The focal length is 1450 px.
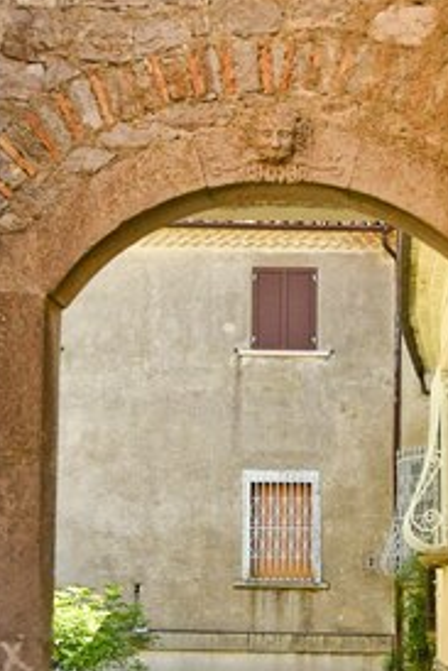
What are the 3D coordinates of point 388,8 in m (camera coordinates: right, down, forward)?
(0.64, -1.28, 5.64)

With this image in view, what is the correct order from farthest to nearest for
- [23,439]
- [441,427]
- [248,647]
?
1. [248,647]
2. [441,427]
3. [23,439]

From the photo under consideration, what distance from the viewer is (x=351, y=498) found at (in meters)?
17.8

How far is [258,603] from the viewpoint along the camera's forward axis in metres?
17.5

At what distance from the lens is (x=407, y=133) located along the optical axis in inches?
218

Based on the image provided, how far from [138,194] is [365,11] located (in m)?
1.15

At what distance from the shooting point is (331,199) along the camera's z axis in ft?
18.8

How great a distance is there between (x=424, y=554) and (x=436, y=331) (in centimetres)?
223

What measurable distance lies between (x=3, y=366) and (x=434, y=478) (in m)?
7.85

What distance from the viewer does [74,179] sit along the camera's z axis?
559cm

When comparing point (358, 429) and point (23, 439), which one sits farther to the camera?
point (358, 429)

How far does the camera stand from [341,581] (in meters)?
17.5

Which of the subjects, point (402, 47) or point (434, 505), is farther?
point (434, 505)

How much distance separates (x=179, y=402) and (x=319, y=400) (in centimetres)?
175

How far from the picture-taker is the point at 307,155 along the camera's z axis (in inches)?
218

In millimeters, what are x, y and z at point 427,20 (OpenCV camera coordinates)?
(791, -1224, 5609)

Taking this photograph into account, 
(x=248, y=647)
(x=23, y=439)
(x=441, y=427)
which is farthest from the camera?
(x=248, y=647)

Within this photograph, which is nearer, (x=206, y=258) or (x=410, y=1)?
(x=410, y=1)

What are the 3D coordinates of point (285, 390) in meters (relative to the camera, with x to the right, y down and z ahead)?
(0.77, 0.69, 18.15)

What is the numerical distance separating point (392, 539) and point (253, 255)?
14.6ft

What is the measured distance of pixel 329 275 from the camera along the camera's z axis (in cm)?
1842

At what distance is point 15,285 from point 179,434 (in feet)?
41.2

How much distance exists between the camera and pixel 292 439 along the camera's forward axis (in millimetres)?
17983
